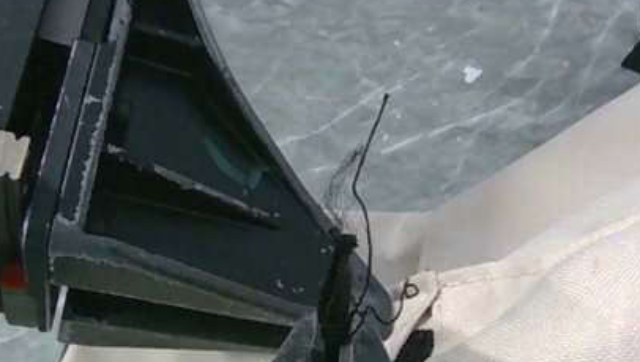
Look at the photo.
Say how much deeper the surface at (577, 21) sits than the surface at (309, 280).
A) 21.9 cm
B) 14.1 cm
Answer: A
Say how much deeper the surface at (500, 125) sits than the surface at (119, 232).
A) 21.7 cm
B) 14.5 cm
Answer: A
Say how much deeper the surface at (309, 118) sits than the surface at (475, 359).
A) 29.2 cm
B) 43.9 cm
C) 19.5 cm
Answer: A
